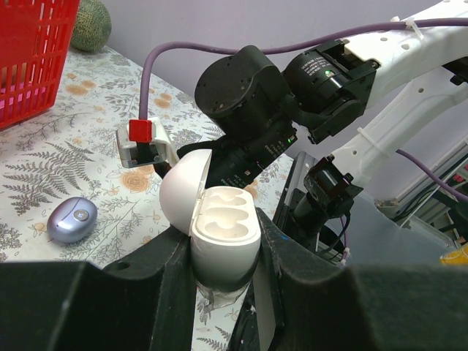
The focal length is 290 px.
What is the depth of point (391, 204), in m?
0.754
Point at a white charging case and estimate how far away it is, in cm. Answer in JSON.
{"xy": [216, 215], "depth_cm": 10.4}
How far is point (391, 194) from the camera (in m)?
0.766
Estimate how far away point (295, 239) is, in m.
0.521
